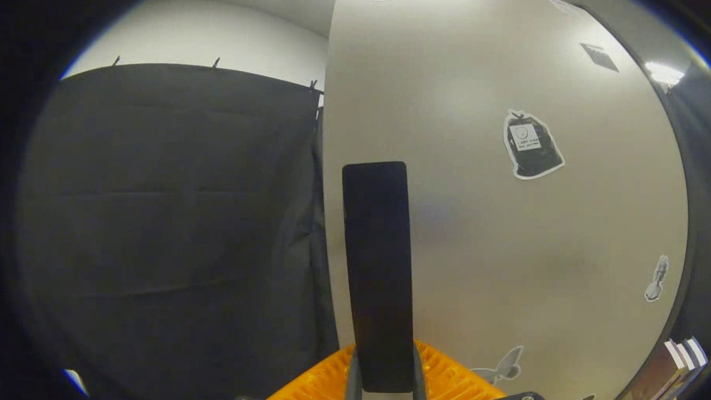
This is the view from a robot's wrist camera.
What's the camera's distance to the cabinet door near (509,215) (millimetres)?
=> It's 130 mm away.
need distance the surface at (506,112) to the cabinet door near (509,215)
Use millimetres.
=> About 78 mm apart.
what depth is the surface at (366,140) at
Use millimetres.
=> Around 156 mm.
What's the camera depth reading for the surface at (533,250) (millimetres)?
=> Roughly 123 mm from the viewpoint.
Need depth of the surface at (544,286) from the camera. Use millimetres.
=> It's about 118 mm away.
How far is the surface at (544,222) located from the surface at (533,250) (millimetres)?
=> They're about 21 mm apart.
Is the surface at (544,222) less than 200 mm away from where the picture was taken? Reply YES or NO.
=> YES.
